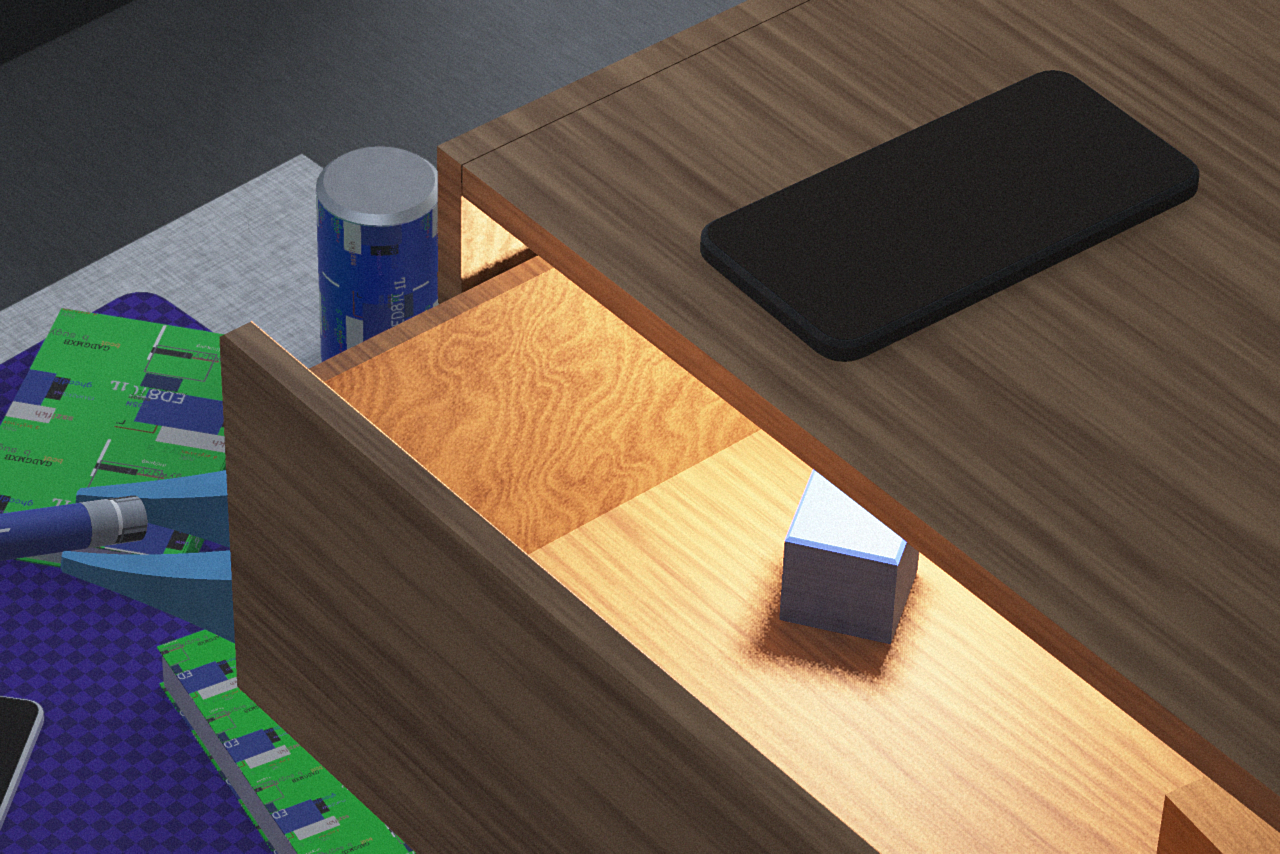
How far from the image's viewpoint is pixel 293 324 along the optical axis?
2.31 m

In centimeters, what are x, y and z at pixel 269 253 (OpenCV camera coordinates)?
(-20.5, -9.6, 235.2)

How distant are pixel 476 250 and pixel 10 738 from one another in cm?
77.6

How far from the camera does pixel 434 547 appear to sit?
1223 millimetres

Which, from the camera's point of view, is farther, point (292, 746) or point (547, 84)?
point (547, 84)

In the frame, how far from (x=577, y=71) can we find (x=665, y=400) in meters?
2.17

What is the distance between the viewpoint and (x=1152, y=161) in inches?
51.78

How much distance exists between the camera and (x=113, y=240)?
338.4 centimetres

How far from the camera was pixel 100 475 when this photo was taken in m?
2.18

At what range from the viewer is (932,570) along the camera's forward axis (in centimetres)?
142.1

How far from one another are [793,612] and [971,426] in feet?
0.59

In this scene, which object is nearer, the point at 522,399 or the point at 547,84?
the point at 522,399

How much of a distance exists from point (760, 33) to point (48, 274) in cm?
203.7

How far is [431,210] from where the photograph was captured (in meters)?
2.20

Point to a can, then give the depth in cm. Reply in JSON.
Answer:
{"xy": [374, 244], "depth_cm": 219.1}

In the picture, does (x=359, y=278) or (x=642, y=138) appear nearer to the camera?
(x=642, y=138)

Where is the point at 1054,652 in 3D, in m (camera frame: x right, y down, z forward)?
(0.115, 0.062, 1.174)

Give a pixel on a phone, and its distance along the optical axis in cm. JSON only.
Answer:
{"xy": [947, 214], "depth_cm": 129.2}

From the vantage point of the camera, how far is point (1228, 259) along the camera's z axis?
1.29 m
